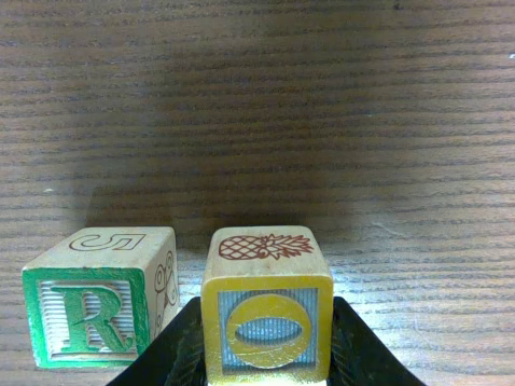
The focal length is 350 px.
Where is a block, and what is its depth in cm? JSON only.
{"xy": [101, 297], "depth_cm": 8.4}
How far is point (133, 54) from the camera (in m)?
0.100
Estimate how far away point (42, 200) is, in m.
0.109
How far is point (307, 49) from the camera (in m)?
0.099
